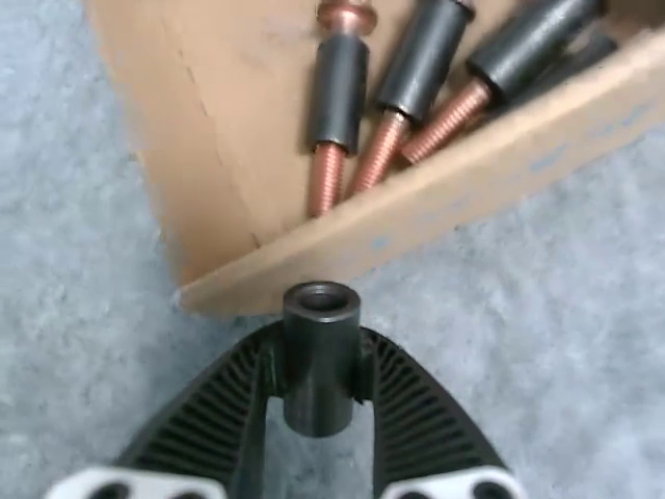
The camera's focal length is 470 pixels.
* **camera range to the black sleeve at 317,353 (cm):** 10.8
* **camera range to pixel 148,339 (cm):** 17.6
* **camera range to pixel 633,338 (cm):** 12.4
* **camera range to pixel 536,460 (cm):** 12.7
